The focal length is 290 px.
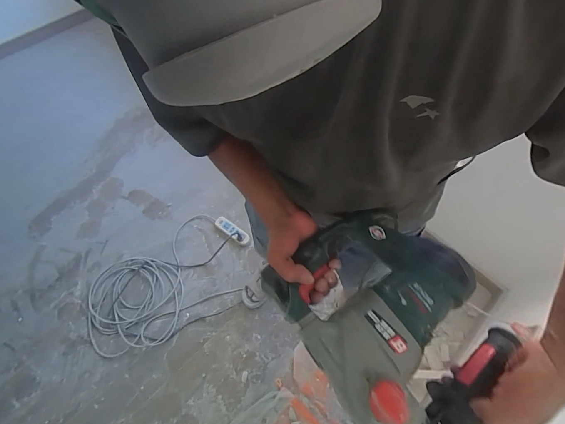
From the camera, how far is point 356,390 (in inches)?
12.78

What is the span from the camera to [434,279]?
385 mm

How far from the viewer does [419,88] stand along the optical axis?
211 millimetres

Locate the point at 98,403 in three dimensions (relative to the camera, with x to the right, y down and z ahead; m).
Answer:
(-0.702, 0.730, 1.113)

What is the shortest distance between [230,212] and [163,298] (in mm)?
498

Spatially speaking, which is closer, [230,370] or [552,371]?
[552,371]

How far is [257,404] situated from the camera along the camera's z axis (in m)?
1.110

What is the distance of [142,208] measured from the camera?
1489mm

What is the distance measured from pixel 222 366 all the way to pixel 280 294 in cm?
98.9

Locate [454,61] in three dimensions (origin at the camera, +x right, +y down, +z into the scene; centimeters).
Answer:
(10.8, -9.5, 18.4)

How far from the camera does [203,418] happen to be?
1.089 m

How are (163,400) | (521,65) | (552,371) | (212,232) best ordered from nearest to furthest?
(521,65), (552,371), (163,400), (212,232)

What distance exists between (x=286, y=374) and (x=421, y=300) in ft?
3.162

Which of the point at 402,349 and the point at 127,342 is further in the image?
the point at 127,342

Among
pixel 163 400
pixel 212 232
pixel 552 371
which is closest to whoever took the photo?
pixel 552 371

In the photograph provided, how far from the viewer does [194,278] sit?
4.399ft

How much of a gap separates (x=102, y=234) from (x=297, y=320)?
1389 millimetres

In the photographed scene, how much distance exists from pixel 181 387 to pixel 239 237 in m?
0.649

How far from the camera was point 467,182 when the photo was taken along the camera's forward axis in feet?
1.794

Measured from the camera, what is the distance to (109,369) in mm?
1165

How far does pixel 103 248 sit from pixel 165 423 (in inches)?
31.67

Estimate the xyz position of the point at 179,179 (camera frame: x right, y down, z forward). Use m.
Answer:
(-0.559, -0.177, 1.582)
